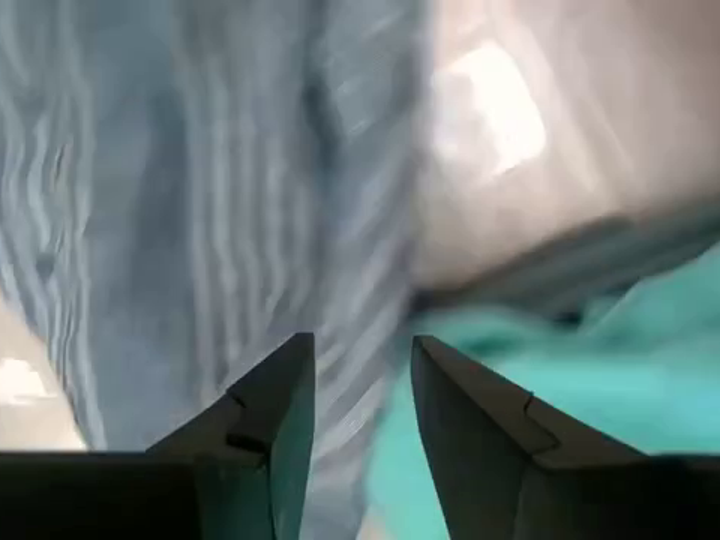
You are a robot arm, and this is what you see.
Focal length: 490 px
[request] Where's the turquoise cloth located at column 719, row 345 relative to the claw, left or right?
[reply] right
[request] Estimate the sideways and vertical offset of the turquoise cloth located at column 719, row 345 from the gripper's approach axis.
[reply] 6.3in right and 1.8in down
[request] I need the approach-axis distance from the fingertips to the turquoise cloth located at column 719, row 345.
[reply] 3.3in
